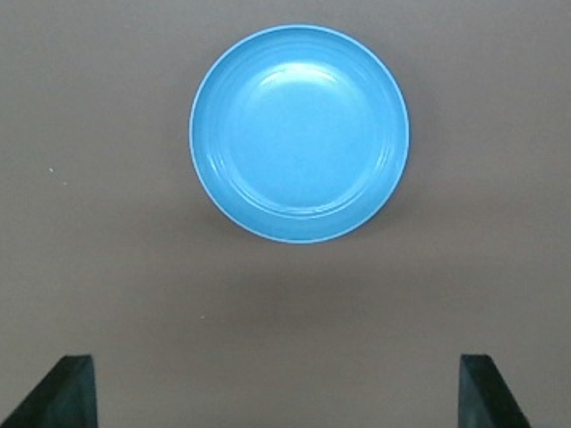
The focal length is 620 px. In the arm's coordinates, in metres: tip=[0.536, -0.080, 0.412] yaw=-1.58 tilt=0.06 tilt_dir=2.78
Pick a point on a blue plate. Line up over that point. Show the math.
Blue plate: pixel (301, 120)
Going straight down, the gripper lands at: (316, 138)
Gap right in the image ≈ -0.014 m
Gap up in the image ≈ 0.017 m
Image right, in the arm's axes = (cos(yaw), sin(yaw)) = (cos(-1.58), sin(-1.58)) = (-0.009, -1.000)
Image up, in the arm's axes = (-sin(yaw), cos(yaw)) = (1.000, -0.009)
Move = gap right × image right + gap up × image up = -0.014 × (-0.009, -1.000) + 0.017 × (1.000, -0.009) = (0.017, 0.014) m
New position = tip + move = (0.536, -0.080) + (0.017, 0.014) = (0.553, -0.066) m
Length of the move = √(0.017² + 0.014²) = 0.022 m
Lined up before the move (within 0.02 m)? 0.022 ≥ 0.02, so no
